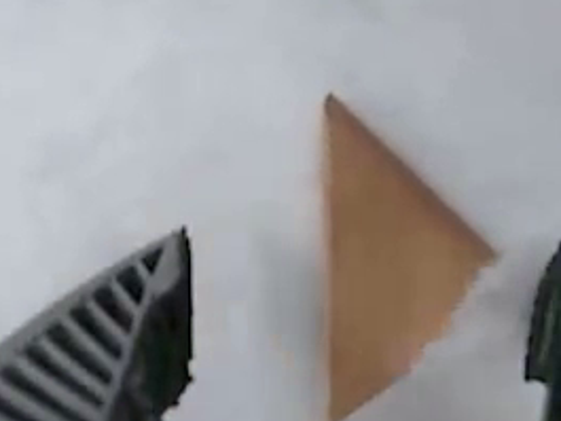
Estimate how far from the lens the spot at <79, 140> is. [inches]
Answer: 5.2
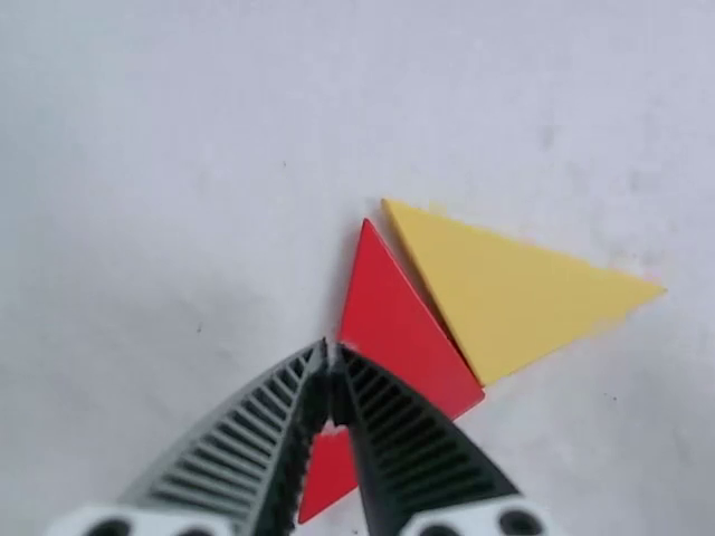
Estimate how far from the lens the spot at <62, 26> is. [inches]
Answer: 6.8
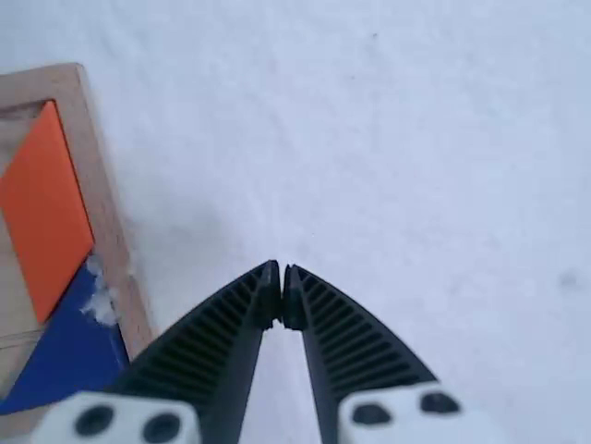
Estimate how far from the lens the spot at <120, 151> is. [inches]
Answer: 5.5
